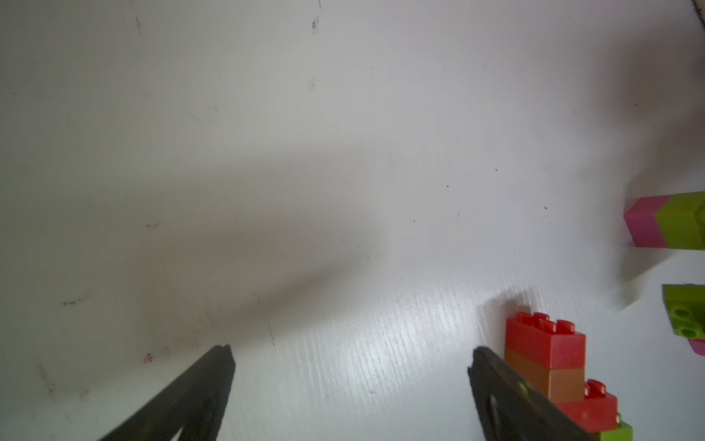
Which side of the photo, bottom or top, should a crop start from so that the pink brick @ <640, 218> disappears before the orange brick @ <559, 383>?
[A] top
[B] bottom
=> A
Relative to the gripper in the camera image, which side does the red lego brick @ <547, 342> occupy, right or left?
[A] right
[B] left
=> A
